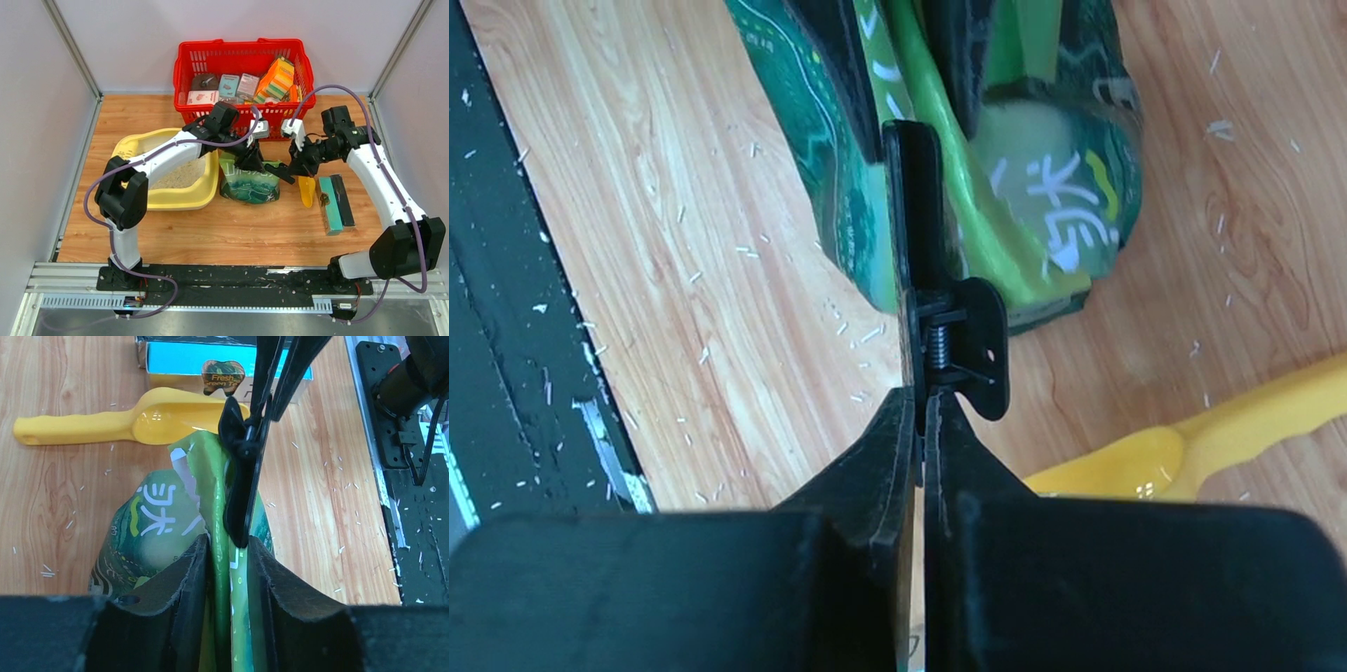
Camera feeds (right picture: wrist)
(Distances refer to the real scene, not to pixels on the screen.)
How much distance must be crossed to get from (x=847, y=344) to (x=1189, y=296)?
0.607 feet

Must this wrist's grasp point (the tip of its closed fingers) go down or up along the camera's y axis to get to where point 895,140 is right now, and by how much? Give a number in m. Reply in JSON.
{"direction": "up", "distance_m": 0.061}

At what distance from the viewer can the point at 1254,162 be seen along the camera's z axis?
0.294 metres

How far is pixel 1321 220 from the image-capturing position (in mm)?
289

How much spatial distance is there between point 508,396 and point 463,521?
0.092m

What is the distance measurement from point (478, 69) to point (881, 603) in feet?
1.482

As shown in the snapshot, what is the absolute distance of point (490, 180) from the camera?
0.379 meters

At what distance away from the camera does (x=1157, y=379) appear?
31.1cm

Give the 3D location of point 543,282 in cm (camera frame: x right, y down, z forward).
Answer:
(-21.8, -3.3, 37.7)

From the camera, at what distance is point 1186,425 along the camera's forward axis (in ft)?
0.935

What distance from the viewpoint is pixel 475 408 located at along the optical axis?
39.0 cm

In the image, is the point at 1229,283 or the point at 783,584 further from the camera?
the point at 1229,283

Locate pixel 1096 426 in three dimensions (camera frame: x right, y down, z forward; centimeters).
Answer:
(10.7, 4.8, 31.9)

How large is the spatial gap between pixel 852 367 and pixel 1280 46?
275mm

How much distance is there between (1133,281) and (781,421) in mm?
211

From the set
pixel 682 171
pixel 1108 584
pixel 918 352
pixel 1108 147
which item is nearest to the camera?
pixel 1108 584

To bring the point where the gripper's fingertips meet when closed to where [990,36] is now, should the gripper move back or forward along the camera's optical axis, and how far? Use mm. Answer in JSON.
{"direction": "back", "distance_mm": 22}

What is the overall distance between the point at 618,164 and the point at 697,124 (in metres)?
0.055

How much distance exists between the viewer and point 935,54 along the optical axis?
137 millimetres

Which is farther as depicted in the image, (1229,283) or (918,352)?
(1229,283)

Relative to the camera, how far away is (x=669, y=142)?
0.355 m

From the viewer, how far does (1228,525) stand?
33 millimetres

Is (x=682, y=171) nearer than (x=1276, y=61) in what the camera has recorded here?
No

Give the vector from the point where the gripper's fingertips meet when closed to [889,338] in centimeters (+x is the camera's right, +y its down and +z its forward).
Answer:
(-0.3, -1.6, 18.9)

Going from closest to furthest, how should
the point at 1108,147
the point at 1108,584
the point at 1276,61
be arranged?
the point at 1108,584 < the point at 1108,147 < the point at 1276,61

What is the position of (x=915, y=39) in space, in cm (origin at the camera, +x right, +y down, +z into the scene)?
(0.4, -6.6, 13.3)

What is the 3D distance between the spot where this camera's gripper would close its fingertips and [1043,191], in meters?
0.079
